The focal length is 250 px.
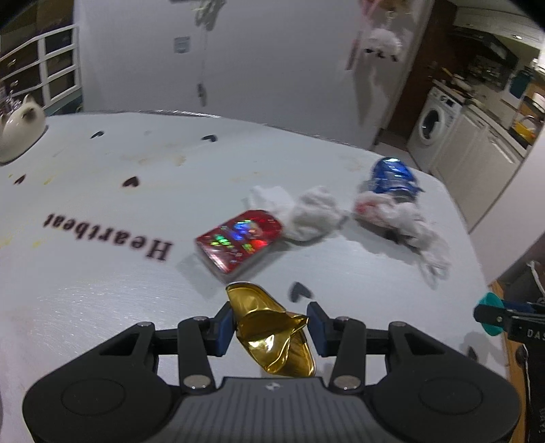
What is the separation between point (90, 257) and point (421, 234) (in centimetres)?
43.0

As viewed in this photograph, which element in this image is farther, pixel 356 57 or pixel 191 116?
pixel 356 57

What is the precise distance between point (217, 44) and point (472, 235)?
1.790m

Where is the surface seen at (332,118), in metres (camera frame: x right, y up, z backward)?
(0.189, 0.412, -0.715)

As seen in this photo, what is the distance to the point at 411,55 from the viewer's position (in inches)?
19.97

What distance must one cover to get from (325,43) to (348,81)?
0.138m

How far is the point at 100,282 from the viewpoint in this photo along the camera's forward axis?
0.230 m

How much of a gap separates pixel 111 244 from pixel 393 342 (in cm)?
30.1

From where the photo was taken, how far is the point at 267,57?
587mm

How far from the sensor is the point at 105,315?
210mm

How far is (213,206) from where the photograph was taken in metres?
0.323

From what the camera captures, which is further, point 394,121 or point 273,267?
point 394,121

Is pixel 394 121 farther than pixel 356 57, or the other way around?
pixel 394 121

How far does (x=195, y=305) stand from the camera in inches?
9.41

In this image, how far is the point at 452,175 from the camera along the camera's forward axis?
165.9cm

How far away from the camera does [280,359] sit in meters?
0.133

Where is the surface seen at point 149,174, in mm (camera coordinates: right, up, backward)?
(-189, 113, -345)

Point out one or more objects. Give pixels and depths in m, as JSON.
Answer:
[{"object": "crushed blue can", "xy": [392, 176], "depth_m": 0.351}, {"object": "red shiny packet", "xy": [240, 240], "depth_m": 0.264}, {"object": "white wall", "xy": [239, 61], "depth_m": 0.604}, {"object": "white table", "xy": [102, 290], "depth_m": 0.226}, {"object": "knotted white plastic bag", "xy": [402, 225], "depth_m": 0.318}, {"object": "crushed gold can", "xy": [272, 332], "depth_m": 0.138}]
